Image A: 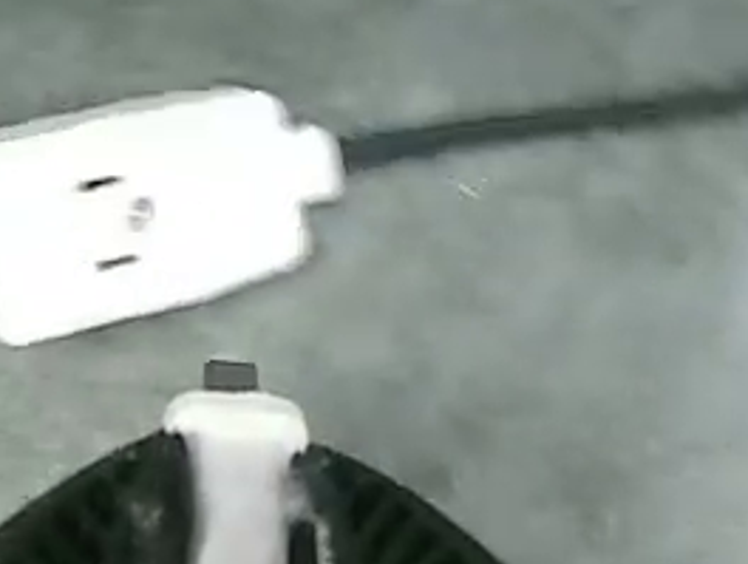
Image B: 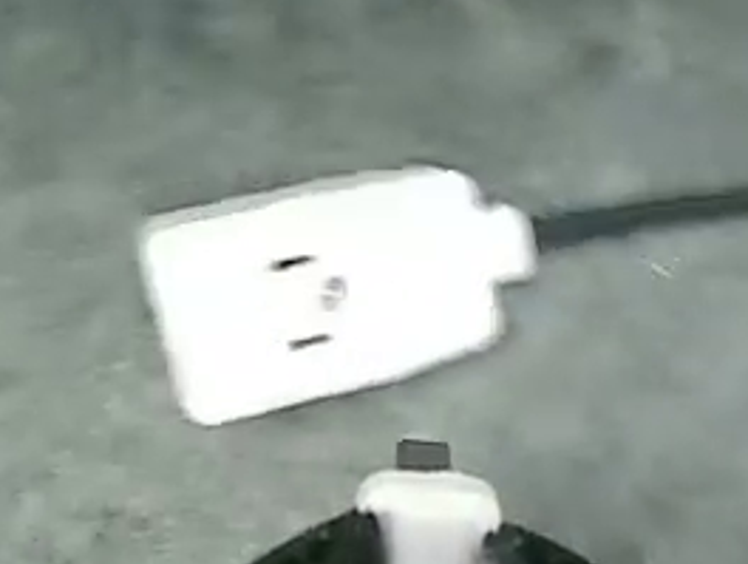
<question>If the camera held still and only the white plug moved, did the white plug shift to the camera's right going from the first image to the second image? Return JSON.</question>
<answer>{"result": "yes"}</answer>
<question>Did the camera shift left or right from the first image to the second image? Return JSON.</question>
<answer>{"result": "left"}</answer>
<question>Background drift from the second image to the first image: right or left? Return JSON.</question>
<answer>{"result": "left"}</answer>
